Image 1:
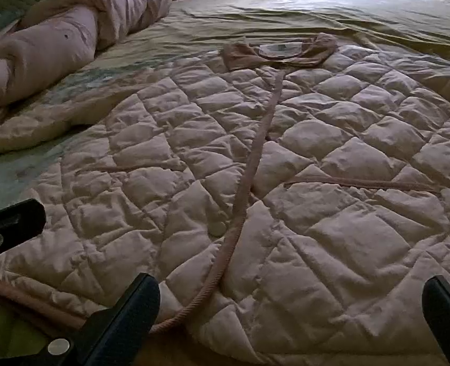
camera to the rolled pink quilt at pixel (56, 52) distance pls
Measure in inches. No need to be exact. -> Around 33 inches.
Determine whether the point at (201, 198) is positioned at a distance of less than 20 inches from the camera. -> Yes.
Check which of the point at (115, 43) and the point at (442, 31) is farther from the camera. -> That's the point at (115, 43).
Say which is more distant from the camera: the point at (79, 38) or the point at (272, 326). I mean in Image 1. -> It's the point at (79, 38).
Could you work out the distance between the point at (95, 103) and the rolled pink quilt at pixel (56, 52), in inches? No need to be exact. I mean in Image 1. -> Somewhere around 19 inches.
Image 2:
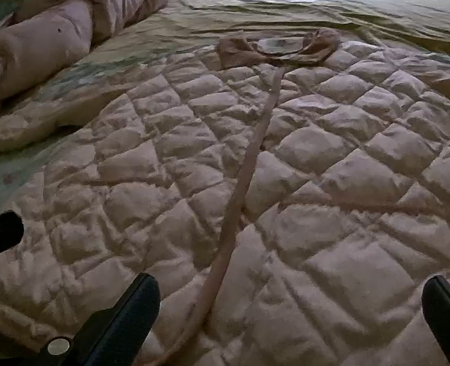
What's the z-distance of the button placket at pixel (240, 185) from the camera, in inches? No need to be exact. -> The button placket at pixel (240, 185) sits about 11 inches away.
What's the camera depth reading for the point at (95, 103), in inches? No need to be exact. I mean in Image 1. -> It's 21 inches away.
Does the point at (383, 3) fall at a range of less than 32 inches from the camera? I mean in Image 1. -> No.
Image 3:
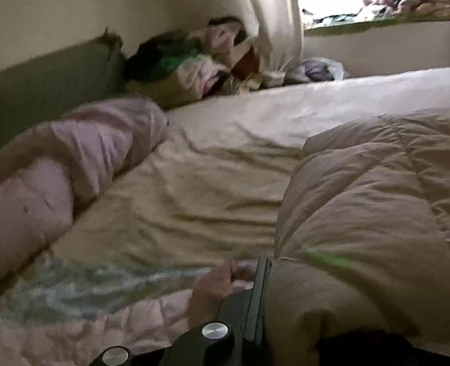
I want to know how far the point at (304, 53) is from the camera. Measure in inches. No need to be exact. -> About 92 inches from the camera.
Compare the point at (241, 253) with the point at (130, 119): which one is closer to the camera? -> Looks like the point at (241, 253).
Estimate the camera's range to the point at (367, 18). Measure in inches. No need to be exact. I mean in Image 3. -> 82 inches.
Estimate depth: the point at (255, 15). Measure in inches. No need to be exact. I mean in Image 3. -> Roughly 86 inches.
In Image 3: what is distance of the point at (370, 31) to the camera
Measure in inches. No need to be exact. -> Close to 82 inches.
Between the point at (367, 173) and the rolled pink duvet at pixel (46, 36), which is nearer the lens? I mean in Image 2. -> The closer one is the point at (367, 173).
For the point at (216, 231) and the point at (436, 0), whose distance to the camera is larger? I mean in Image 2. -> The point at (436, 0) is the more distant one.
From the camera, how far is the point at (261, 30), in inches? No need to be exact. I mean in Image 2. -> Around 29 inches.
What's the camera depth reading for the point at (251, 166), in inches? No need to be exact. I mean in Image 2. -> Maybe 12 inches.
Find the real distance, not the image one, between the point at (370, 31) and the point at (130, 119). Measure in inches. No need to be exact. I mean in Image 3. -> roughly 77 inches
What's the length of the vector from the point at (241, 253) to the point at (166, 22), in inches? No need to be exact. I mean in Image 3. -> It comes to 103 inches.
